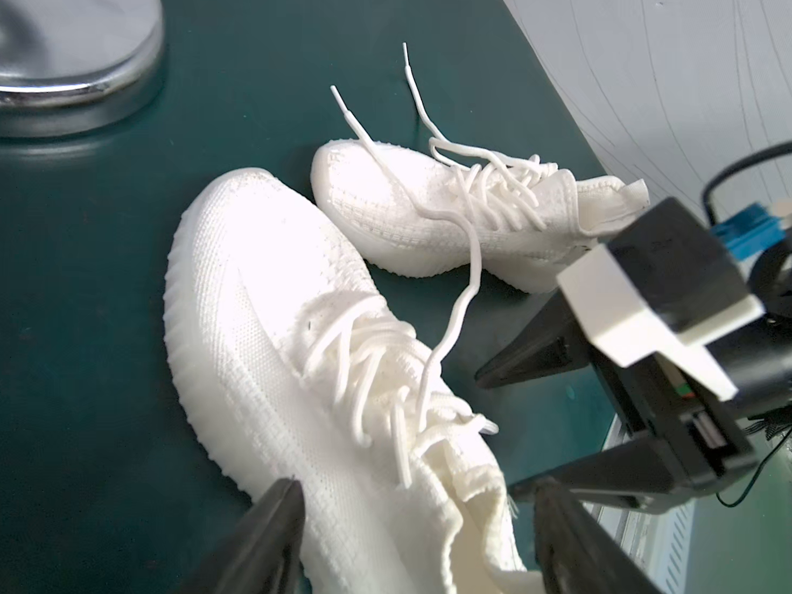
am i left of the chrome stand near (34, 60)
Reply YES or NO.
NO
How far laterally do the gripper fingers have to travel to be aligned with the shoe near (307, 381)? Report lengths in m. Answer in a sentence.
The side offset from the fingertips to the shoe near (307, 381) works out to 0.044 meters left.
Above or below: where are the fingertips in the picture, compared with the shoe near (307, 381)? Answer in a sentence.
The fingertips appear below the shoe near (307, 381) in the picture.
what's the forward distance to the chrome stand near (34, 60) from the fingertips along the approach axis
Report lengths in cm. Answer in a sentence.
The forward distance from the fingertips along the gripper's pointing direction to the chrome stand near (34, 60) is 10.2 centimeters.
